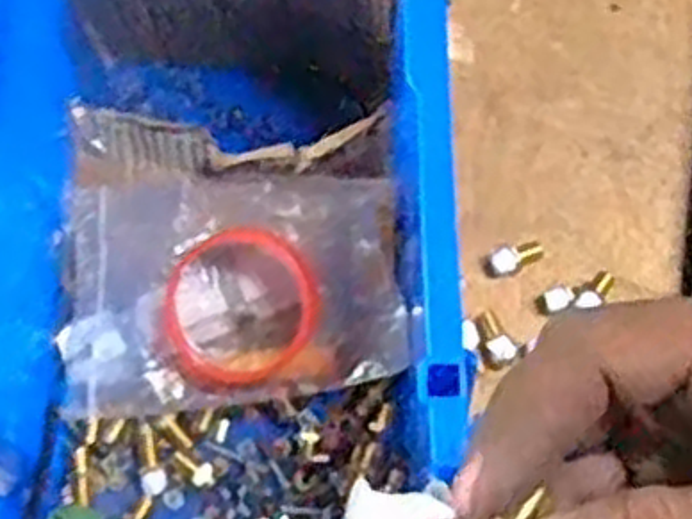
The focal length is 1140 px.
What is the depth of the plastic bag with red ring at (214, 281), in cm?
53.8
